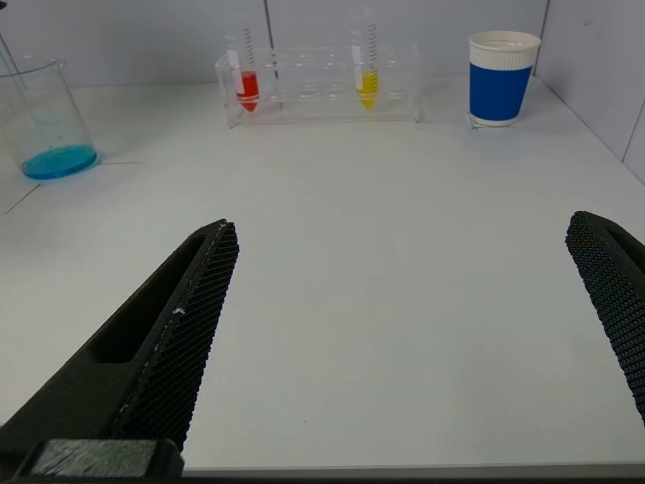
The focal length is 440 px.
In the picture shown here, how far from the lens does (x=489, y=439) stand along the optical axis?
21.1 cm

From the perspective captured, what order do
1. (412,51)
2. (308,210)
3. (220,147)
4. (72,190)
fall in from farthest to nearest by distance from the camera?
(412,51)
(220,147)
(72,190)
(308,210)

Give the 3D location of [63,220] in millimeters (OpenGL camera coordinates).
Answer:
(-229, 19, -414)

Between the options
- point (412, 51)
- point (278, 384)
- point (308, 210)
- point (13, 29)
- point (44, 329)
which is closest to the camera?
point (278, 384)

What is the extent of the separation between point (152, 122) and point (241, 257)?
33.1 cm

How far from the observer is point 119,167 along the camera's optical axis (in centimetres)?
49.0

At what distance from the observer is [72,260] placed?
36.5 cm

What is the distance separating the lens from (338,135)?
0.52 metres

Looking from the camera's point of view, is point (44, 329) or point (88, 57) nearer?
point (44, 329)

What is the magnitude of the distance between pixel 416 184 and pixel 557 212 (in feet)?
0.42

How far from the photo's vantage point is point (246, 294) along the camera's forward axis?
0.32 metres

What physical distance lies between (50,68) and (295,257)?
308 millimetres

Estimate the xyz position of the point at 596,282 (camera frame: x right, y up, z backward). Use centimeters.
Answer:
(6.8, -1.0, -10.2)

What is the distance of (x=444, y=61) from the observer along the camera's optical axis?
2.134ft

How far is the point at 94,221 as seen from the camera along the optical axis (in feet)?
1.34

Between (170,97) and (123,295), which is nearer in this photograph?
(123,295)

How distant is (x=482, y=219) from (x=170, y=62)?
55.9cm

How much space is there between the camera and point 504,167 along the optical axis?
42.5cm

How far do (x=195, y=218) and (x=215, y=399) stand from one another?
0.19 m

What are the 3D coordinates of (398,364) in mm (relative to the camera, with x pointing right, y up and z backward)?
(45, -72, -253)

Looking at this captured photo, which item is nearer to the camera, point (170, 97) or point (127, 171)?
point (127, 171)

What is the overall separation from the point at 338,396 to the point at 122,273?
200mm

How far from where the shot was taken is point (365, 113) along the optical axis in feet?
1.78
